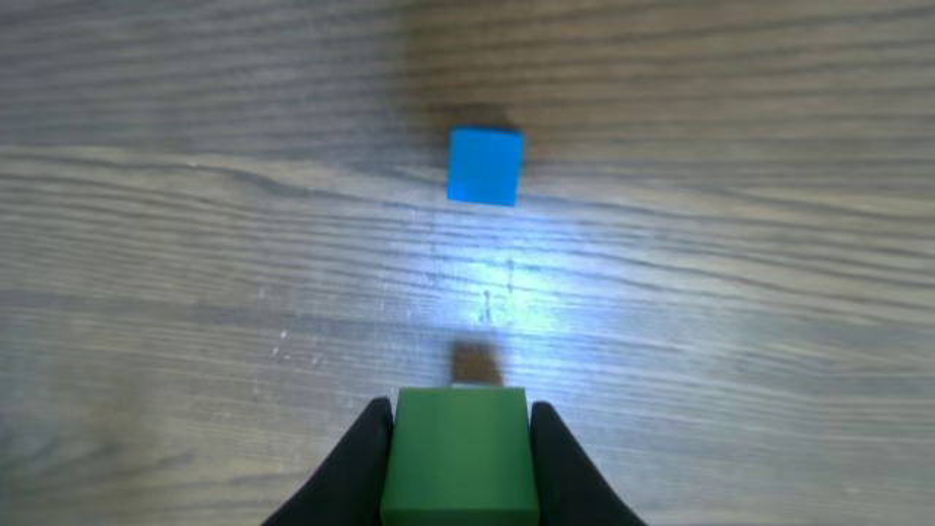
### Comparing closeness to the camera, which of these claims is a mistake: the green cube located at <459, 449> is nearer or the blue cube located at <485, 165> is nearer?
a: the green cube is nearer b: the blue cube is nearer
b

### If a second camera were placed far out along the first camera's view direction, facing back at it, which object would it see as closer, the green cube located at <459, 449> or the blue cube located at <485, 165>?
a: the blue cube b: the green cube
a

